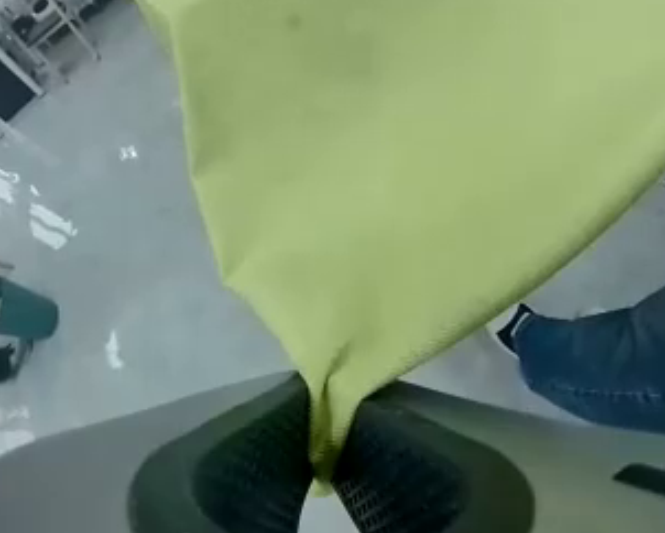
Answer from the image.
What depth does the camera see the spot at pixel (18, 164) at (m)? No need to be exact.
About 1.87 meters from the camera.

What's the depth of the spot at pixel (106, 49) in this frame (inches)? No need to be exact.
Looks like 82 inches.

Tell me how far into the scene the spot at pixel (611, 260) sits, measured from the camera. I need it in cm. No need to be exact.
It's about 98 centimeters away.

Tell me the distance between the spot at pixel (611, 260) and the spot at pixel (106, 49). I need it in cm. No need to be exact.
353 centimeters or so.

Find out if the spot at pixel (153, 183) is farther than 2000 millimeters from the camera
no

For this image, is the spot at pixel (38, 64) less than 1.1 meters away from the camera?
no

